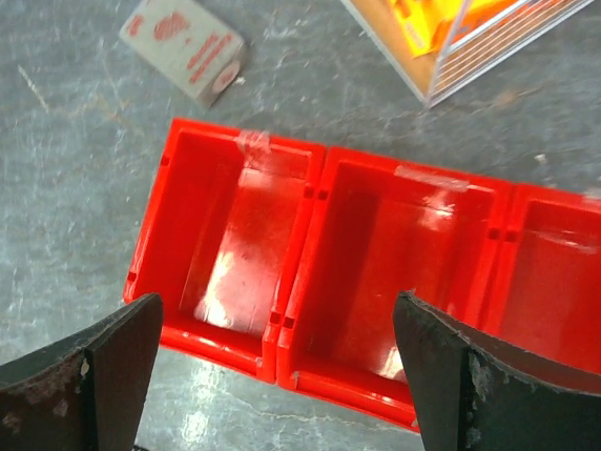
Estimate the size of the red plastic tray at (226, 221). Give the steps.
Physical size ≈ 17.6 cm
Opposite edges: (194, 355), (245, 131)
Size in pixels = √((245 - 194)² + (355 - 131)²) = 230 px
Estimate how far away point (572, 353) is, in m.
0.30
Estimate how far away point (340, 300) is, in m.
0.34
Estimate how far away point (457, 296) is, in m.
0.29
